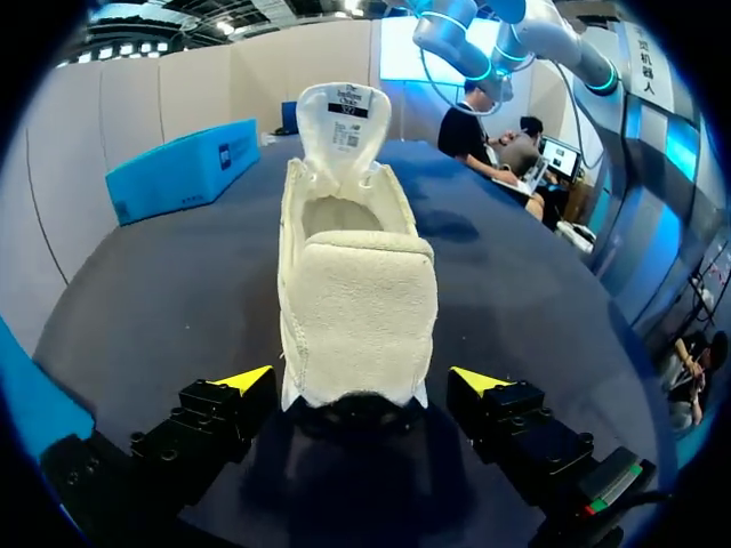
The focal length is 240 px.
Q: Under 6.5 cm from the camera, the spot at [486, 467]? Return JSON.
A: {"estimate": false}
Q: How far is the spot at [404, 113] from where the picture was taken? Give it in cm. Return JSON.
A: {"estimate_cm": 169.6}
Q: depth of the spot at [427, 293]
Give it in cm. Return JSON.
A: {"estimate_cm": 6.5}
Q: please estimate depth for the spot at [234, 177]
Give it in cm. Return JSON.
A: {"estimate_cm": 48.0}
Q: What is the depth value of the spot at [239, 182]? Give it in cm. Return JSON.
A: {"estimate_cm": 47.3}
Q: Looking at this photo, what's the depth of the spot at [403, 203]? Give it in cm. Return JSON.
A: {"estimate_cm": 13.3}
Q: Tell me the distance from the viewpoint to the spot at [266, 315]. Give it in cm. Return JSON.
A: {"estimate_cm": 19.3}
